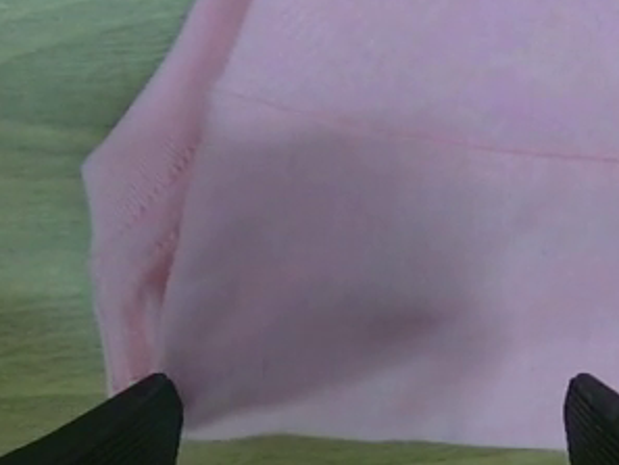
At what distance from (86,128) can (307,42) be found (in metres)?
0.047

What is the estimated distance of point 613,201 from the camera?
16.9 centimetres

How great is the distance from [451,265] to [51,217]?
82 mm

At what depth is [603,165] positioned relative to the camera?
166 millimetres

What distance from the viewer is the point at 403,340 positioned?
176 millimetres

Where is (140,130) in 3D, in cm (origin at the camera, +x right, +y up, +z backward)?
(-3.2, 1.9, -16.2)

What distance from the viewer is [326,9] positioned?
0.154 meters

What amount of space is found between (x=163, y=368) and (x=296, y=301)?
0.029 metres

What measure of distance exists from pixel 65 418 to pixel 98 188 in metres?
0.055

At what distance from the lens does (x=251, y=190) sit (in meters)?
0.159

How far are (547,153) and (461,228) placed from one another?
0.077 feet

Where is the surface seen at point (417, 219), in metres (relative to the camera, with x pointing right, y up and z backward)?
(0.022, 0.002, -0.167)

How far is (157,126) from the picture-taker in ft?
0.529

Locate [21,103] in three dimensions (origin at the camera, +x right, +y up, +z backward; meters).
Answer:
(-0.054, 0.024, -0.164)

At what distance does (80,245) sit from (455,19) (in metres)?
0.088

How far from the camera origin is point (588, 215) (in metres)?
0.170

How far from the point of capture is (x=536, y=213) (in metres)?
0.169

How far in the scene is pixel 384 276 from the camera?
0.551ft
